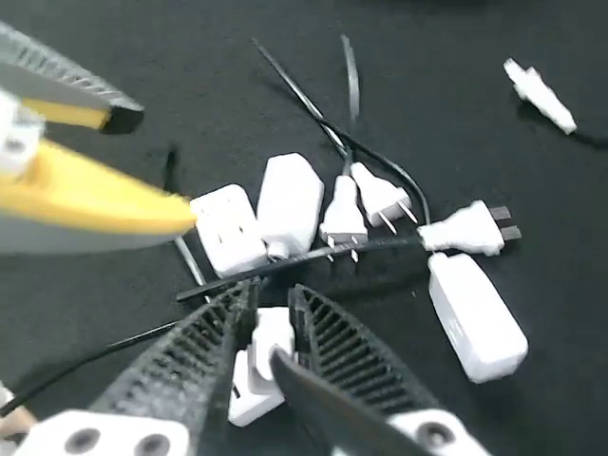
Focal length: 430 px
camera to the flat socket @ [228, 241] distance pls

Around 0.218 m.

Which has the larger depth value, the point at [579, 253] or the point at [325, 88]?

I think the point at [325, 88].

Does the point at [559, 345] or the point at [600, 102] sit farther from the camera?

Probably the point at [600, 102].

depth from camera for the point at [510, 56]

The camera is 0.280 m from the point at [510, 56].

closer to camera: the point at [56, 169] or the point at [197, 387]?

The point at [197, 387], by the look of it.

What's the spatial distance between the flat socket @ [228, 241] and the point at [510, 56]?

0.217 m or so.

